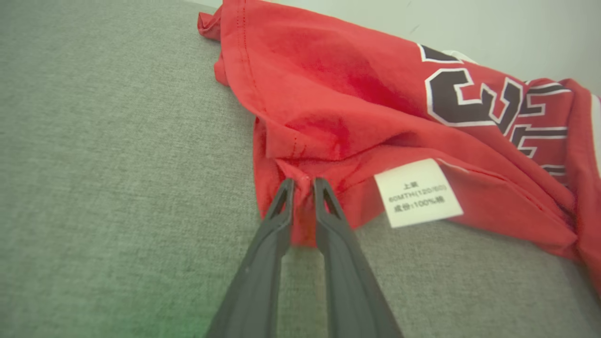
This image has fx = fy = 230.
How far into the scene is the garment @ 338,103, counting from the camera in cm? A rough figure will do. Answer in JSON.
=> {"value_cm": 12}
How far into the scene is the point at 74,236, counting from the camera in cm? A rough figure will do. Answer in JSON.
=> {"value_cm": 8}
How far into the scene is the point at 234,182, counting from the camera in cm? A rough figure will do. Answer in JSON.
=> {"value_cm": 11}
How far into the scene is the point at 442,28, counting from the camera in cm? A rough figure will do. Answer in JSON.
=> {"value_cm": 41}
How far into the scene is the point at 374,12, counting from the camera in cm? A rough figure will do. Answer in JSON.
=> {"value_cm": 40}
